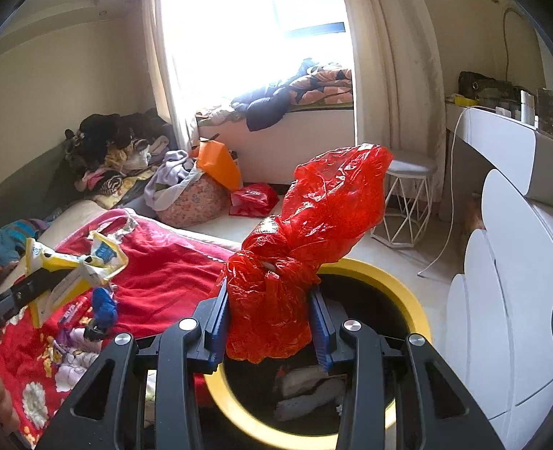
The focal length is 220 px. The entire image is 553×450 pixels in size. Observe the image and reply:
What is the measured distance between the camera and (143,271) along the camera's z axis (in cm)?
38.9

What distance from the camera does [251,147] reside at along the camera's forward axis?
1.643 m

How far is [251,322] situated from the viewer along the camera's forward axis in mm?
96

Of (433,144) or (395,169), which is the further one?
(433,144)

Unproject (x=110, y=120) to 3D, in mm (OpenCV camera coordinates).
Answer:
(-1341, -854, 1278)

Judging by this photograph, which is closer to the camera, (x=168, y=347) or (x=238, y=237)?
(x=168, y=347)

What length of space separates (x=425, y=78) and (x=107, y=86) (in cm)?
300.3

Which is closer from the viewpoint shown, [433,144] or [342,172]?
[342,172]

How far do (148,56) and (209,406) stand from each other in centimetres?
239.1

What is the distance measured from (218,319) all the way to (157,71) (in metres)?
2.195

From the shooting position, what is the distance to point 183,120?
5.452ft

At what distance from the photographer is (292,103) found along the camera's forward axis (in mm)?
1292

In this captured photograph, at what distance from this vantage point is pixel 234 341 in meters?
0.098

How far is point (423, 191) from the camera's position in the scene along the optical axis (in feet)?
2.934

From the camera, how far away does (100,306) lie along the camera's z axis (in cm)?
26.0

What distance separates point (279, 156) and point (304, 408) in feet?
5.049

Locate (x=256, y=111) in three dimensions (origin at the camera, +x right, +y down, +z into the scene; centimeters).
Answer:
(-13.1, -78.9, 139.7)

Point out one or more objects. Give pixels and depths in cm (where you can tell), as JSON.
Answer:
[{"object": "crumpled red plastic bag", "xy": [318, 214], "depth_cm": 11.6}, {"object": "wrapper", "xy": [79, 265]}, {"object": "bin", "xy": [413, 301], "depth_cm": 23.3}, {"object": "white dresser", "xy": [507, 316]}, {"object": "floral laundry bag", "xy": [192, 199], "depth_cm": 147.7}]
